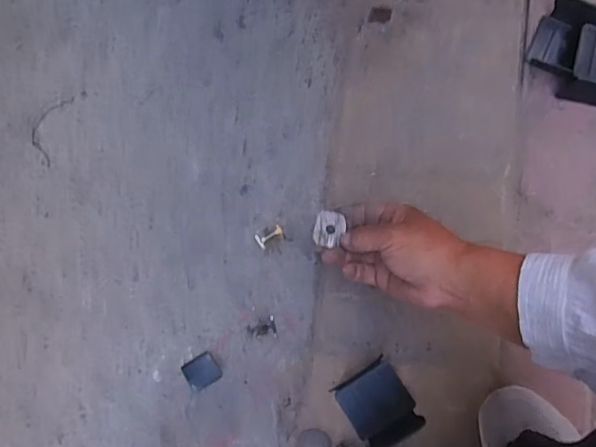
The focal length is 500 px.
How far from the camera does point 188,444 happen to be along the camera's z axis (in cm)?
55.2

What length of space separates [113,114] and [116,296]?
0.685ft

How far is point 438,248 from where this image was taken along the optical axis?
403mm

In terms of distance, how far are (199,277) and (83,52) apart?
0.981 feet

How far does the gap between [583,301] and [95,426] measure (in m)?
0.50

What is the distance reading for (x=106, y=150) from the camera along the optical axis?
0.60 m

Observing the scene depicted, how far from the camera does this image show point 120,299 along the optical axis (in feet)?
1.89

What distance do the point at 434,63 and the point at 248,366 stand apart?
40.2cm

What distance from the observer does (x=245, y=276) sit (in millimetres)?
560

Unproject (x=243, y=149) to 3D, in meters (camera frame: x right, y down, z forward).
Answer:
(-0.061, -0.084, 0.577)

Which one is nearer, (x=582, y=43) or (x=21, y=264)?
(x=582, y=43)

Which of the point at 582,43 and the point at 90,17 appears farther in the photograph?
the point at 90,17

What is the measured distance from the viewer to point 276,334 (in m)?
0.55

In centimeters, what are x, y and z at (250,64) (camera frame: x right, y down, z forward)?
(-5.4, -18.1, 58.2)

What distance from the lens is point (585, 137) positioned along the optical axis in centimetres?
55.3

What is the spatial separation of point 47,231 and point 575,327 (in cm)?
54.6

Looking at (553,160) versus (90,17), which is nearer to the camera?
(553,160)

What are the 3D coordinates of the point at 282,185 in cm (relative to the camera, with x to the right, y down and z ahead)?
(-1.7, -4.2, 56.7)

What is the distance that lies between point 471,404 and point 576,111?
13.81 inches

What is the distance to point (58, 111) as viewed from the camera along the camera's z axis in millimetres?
610

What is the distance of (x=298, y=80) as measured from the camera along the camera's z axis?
1.883 feet
